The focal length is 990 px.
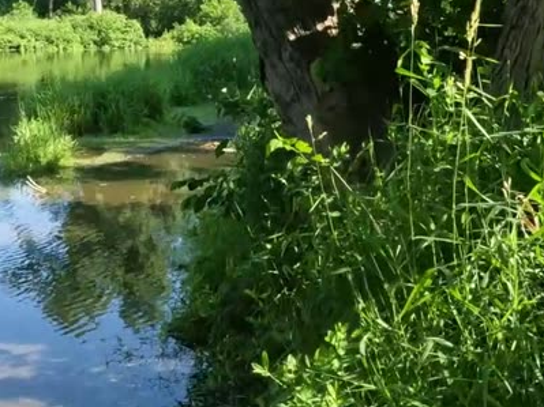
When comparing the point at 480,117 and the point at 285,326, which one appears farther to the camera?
the point at 285,326

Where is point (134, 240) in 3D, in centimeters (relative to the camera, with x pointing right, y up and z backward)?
(-127, -35, -930)

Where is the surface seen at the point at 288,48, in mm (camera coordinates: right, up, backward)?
(77, 686, -4437)

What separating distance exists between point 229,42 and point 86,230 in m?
10.6

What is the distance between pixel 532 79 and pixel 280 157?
1.93m

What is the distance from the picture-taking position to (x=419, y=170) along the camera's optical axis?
2997 mm

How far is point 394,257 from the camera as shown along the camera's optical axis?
299 centimetres

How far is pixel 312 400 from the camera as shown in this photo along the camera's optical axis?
9.46ft

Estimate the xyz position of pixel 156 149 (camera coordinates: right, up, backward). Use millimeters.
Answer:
(-1643, 772, -14381)

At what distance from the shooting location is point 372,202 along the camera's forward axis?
3183 mm

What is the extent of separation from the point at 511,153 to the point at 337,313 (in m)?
0.85

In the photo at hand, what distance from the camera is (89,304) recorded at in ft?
24.0

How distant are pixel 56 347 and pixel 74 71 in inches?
956

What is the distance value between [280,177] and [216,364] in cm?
188

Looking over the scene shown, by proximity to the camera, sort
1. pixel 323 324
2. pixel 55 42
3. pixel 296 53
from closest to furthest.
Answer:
pixel 323 324
pixel 296 53
pixel 55 42

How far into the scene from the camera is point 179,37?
3969 centimetres

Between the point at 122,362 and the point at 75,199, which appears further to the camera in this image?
the point at 75,199

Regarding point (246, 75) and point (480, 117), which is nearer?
point (480, 117)

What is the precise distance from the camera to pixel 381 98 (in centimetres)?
436

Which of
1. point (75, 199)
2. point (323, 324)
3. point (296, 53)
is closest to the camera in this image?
point (323, 324)

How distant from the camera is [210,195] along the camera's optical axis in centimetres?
554

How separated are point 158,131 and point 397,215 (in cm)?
1301

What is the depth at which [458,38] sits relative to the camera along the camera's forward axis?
4.06 m
